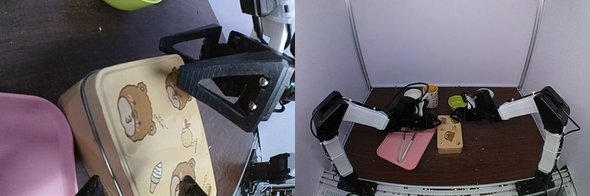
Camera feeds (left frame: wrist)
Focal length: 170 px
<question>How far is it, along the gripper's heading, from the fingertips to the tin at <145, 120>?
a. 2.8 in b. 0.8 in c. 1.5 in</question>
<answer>c</answer>
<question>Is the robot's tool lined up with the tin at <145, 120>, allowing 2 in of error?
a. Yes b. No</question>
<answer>a</answer>
